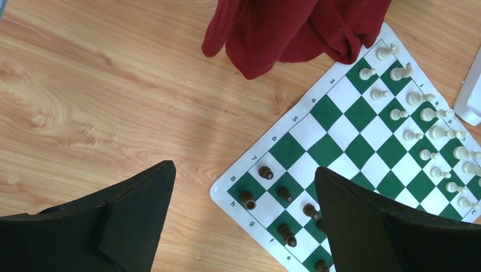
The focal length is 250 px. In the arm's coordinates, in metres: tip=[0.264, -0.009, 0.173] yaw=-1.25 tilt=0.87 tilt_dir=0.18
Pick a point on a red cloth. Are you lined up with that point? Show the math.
Red cloth: pixel (283, 28)
Going straight down, the gripper lands at: (223, 151)
Offset right in the picture: about 0.020 m
Offset up in the picture: about 0.084 m
Picture right, in the arm's axes = (cos(yaw), sin(yaw)) = (cos(-1.25), sin(-1.25)) = (0.315, -0.949)
Picture up, in the arm's axes = (-sin(yaw), cos(yaw)) = (0.949, 0.315)
Move = offset right * picture right + offset up * picture up = 0.020 * (0.315, -0.949) + 0.084 * (0.949, 0.315) = (0.086, 0.007) m
Goal = tip + move = (0.264, -0.009) + (0.086, 0.007) = (0.350, -0.002) m
Length of the move = sqrt(0.086^2 + 0.007^2) = 0.086 m
Lined up (within 0.02 m)? 0.086 >= 0.02, so no
